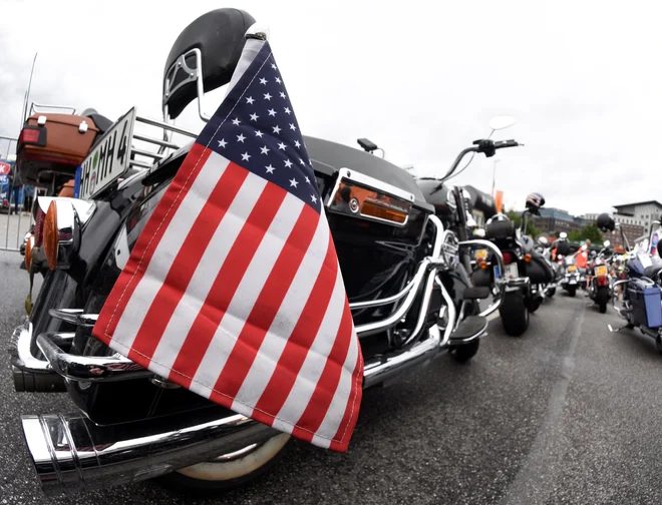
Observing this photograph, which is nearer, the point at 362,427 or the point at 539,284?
the point at 362,427

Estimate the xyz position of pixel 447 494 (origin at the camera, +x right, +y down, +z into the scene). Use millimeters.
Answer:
(409, 848, 1563)

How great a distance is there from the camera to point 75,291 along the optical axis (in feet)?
4.81

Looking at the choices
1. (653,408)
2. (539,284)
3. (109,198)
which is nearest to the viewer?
(109,198)

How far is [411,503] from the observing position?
1.50 metres

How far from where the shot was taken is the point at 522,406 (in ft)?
8.07

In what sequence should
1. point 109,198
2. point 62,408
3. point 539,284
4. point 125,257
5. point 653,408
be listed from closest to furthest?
1. point 125,257
2. point 109,198
3. point 62,408
4. point 653,408
5. point 539,284

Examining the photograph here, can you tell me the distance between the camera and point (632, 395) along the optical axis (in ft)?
9.22

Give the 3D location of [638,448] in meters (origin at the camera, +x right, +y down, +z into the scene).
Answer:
(1.39, 0.89, 2.03)

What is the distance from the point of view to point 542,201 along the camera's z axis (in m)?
6.00

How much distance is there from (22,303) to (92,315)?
300 cm

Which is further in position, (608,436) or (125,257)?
(608,436)

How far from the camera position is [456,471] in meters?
1.73

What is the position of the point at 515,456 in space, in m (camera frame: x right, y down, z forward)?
(0.77, 0.86, 1.88)

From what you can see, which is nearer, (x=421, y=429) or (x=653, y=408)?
(x=421, y=429)

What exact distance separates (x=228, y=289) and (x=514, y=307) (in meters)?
3.78

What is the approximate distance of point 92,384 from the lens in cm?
112

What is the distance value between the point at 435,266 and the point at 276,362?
141cm

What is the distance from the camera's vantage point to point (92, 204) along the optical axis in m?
1.58

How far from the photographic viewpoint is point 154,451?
1.07 metres

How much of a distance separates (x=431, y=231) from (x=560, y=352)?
7.50 ft

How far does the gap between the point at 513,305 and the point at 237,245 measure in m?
3.79

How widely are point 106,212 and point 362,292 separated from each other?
990 mm
